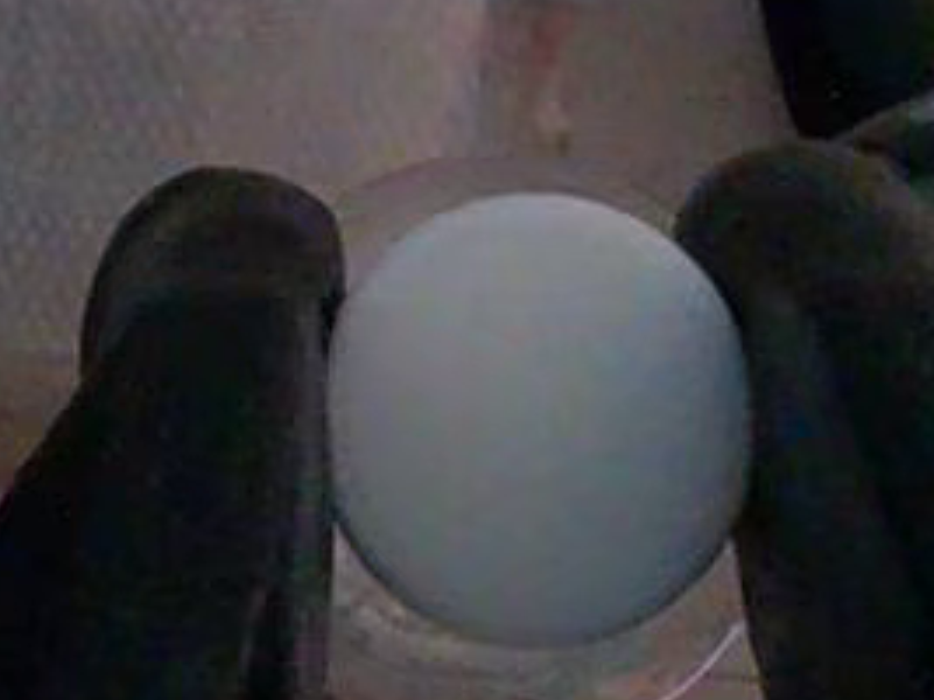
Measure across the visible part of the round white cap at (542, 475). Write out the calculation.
Physical span ≈ 2.7 cm
Edges: (542, 194), (542, 645)
Apparent span = 645 - 194 = 451 px
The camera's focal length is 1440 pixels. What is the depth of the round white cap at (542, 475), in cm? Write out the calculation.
Depth = focal length × physical span / apparent span = 1440 × 2.7 / 451 = 8.6 cm
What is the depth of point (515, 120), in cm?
60.2
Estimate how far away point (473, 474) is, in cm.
8.7
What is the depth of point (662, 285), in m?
0.088
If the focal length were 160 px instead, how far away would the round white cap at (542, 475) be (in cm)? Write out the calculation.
Depth = focal length × physical span / apparent span = 160 × 2.7 / 451 = 1.0 cm
